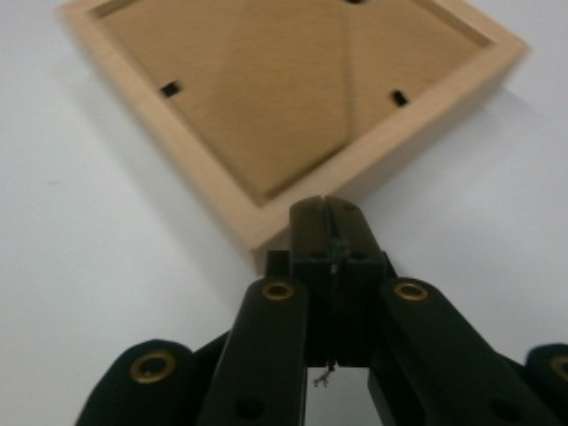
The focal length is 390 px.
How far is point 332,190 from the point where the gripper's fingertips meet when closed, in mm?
16

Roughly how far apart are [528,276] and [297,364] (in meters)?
0.108

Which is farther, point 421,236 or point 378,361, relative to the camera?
point 421,236

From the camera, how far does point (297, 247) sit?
78mm

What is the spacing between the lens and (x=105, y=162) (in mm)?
147

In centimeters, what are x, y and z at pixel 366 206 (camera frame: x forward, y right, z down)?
(13.9, 3.0, -0.2)

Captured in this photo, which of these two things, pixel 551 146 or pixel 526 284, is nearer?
pixel 526 284

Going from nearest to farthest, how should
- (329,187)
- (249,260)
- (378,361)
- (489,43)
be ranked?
(378,361), (329,187), (249,260), (489,43)

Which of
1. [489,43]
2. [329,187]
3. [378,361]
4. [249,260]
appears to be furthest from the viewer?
[489,43]

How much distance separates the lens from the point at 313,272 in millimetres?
74

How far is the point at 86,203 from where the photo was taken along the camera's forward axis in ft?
0.455

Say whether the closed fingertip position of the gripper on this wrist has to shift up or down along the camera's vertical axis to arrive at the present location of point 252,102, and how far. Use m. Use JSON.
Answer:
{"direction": "up", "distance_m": 0.040}

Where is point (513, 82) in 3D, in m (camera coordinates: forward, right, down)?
(0.165, 0.099, -0.056)

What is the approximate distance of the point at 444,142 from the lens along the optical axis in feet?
0.497

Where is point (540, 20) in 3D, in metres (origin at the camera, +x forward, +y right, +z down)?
(0.183, 0.122, -0.092)

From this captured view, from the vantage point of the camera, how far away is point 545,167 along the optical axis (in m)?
0.147

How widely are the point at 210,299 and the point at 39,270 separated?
0.058 metres

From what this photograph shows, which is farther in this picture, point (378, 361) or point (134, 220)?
point (134, 220)

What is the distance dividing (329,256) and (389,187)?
75 mm

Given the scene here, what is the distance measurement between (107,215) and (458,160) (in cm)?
13.2

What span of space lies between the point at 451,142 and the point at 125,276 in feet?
0.427

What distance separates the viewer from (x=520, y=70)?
0.169m

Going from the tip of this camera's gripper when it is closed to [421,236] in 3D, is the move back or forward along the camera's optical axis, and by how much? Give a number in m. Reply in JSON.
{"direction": "forward", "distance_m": 0.021}

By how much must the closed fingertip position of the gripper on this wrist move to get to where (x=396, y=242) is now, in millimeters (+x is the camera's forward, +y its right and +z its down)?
(21, 30, 4)

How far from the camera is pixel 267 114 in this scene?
4.47 inches

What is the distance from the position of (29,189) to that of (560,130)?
8.15 inches

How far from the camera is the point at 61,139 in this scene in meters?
0.151
